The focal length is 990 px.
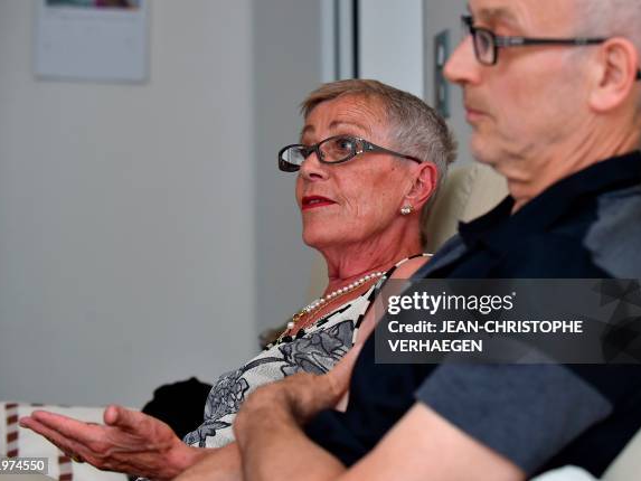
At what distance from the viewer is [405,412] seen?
3.51 feet

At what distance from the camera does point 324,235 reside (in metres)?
1.91

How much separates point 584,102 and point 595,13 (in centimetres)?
9

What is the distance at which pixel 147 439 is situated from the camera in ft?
4.54

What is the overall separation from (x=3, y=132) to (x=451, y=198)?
2.21 metres

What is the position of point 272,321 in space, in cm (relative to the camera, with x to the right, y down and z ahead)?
(-18, 30, 369)

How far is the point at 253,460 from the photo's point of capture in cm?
101

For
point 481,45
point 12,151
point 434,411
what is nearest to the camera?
point 434,411

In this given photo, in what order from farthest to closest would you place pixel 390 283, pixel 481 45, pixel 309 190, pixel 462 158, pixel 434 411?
pixel 462 158
pixel 309 190
pixel 390 283
pixel 481 45
pixel 434 411

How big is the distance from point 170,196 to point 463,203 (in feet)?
6.60

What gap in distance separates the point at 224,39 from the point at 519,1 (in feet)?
9.15

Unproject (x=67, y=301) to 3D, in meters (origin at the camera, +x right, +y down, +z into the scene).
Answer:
(-0.92, 0.22, 3.61)

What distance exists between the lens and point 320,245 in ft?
6.36

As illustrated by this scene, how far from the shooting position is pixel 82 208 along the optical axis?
3625 mm

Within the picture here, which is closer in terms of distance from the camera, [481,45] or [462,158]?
[481,45]

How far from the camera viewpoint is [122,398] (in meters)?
3.66

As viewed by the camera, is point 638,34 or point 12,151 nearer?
point 638,34

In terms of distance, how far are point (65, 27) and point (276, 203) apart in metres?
1.01

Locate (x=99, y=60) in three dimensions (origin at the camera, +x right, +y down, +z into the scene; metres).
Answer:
(-0.82, -0.66, 3.65)

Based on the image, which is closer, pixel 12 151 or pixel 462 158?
pixel 462 158

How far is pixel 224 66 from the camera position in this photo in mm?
3726

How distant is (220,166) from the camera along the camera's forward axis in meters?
3.71

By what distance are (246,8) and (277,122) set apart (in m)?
0.49
